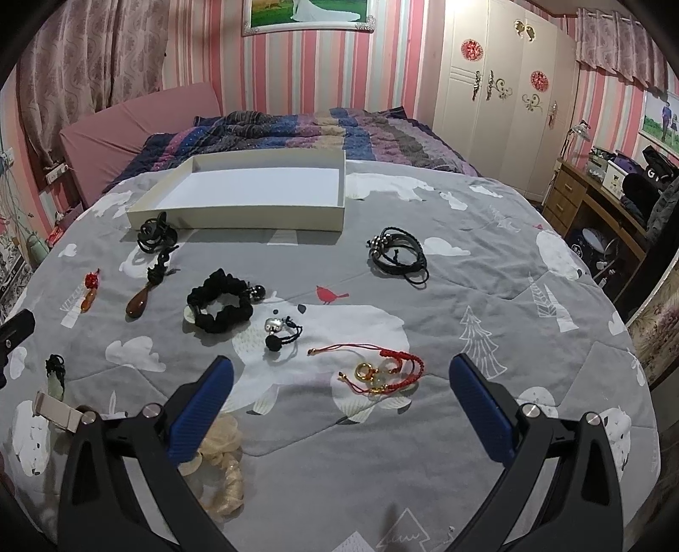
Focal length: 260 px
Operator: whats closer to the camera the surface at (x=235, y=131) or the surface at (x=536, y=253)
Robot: surface at (x=536, y=253)
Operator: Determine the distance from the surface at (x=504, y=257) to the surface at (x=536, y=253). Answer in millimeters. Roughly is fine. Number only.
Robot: 82
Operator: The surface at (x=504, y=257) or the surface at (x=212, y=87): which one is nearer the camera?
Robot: surface at (x=504, y=257)
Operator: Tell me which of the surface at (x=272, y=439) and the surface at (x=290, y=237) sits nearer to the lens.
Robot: surface at (x=272, y=439)
